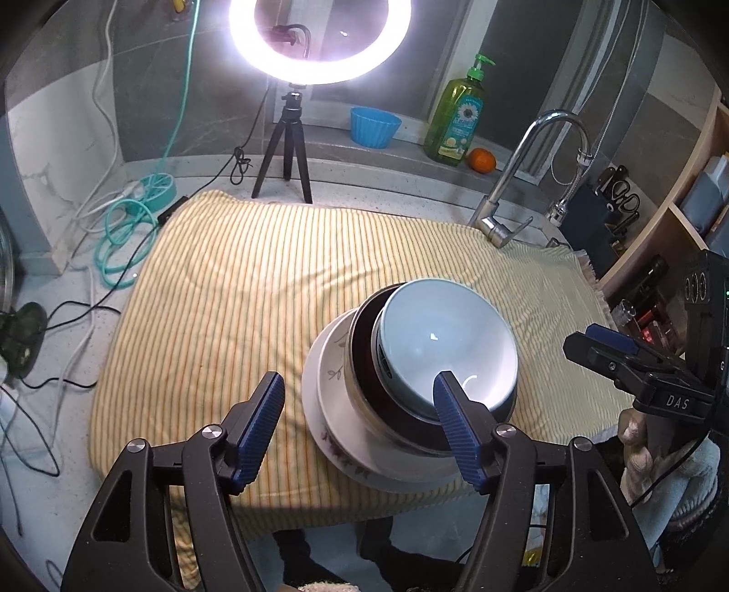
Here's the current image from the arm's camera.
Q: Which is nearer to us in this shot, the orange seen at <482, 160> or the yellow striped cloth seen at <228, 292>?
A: I'd say the yellow striped cloth.
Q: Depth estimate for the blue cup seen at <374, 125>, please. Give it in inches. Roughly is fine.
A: 18 inches, roughly.
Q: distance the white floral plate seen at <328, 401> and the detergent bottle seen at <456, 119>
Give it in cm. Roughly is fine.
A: Roughly 57 centimetres.
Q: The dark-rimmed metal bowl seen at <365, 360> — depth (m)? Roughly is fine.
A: It's about 0.18 metres away.
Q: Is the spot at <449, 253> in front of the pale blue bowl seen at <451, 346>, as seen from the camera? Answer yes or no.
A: No
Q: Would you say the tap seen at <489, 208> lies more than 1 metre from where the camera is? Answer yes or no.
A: No
